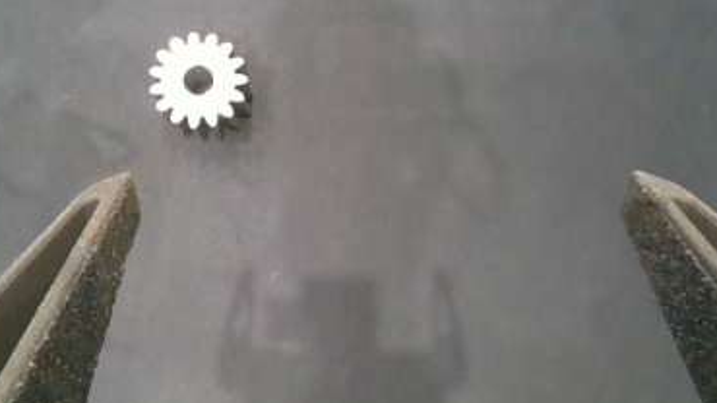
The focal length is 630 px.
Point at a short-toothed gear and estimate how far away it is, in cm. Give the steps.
Pixel: (200, 88)
Edge pixels: (151, 86), (245, 74)
Apparent span = √((245 - 151)² + (86 - 74)²) = 95 px
Physical span ≈ 4.9 cm
Depth = focal length · physical span / apparent span = 630 · 4.9 / 95 = 32.5 cm
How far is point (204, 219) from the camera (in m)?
0.349
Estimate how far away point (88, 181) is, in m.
0.347
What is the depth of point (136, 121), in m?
0.351
